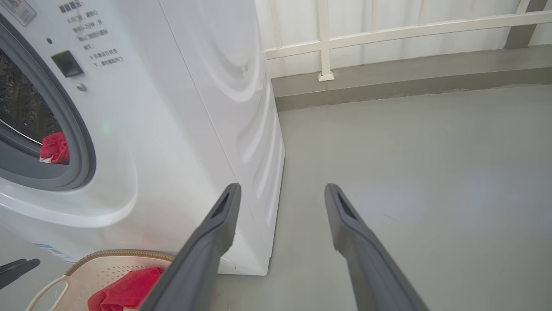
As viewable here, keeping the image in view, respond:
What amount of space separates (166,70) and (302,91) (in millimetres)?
950

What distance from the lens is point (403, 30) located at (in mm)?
933

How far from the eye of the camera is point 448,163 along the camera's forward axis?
24.98 inches

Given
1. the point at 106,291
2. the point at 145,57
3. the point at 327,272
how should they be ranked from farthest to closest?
the point at 327,272 → the point at 106,291 → the point at 145,57

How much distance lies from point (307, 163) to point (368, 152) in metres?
0.221

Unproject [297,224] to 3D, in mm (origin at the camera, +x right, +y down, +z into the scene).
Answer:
(63, 142, 587)

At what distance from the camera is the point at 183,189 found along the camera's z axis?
27.8cm

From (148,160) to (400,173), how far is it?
0.666 meters

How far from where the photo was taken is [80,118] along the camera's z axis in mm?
246

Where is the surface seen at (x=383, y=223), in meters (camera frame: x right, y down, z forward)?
(0.279, 0.128, 0.539)

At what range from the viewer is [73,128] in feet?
0.827

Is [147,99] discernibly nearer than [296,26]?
Yes

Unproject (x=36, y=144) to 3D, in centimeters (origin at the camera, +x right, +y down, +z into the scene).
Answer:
(-48.3, -6.0, 40.8)

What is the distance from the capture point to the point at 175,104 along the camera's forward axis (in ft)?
0.666

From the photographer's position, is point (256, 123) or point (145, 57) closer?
point (145, 57)

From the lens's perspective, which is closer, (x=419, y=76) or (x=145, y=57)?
(x=145, y=57)

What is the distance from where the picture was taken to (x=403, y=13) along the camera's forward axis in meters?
0.918

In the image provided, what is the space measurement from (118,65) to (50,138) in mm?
369

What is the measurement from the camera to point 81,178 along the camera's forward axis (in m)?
0.322

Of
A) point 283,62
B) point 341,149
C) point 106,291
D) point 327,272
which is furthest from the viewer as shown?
point 283,62

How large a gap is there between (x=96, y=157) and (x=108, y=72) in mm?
165

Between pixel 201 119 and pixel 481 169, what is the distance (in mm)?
768

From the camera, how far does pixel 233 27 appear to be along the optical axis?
35.2 centimetres
